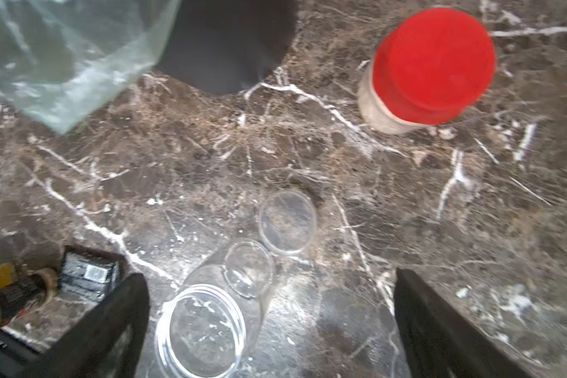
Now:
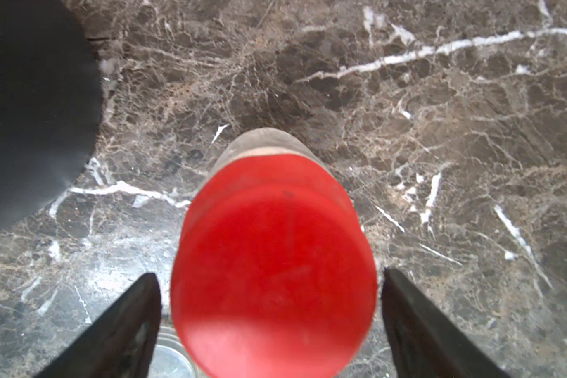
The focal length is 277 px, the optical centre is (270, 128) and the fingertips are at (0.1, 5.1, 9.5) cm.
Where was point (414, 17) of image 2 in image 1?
[521, 7]
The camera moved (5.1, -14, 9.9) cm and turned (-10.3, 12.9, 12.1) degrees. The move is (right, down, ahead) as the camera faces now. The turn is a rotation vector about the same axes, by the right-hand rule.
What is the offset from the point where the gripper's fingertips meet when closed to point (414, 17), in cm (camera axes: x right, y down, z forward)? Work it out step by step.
In image 1: (521, 7)
Lens distortion: small
Corrected for the turn = (521, 7) rotated by (10.3, -12.9, -12.1) degrees = (413, -76)
Shift in y = -76 − 17 = -93 px
Pixels from centre = -76 − 128 = -204 px
Depth = (focal length × move down − pixels from centre × move ahead) / shift = (277 × (-14) − (-204) × 9.9) / (-93) = (-3878 − (-2019.6)) / (-93) = -1858.4 / (-93) = 20.0 cm
Right of the camera ≈ 10.4 cm
Down from the camera ≈ -7.5 cm
From the fingertips = (right, down, depth) − fingertips = (10.4, -7.5, 20.0) − (0.1, 5.1, 9.5) = (10.3, -12.6, 10.5) cm
If I closed now, would that point be between the fingertips? no
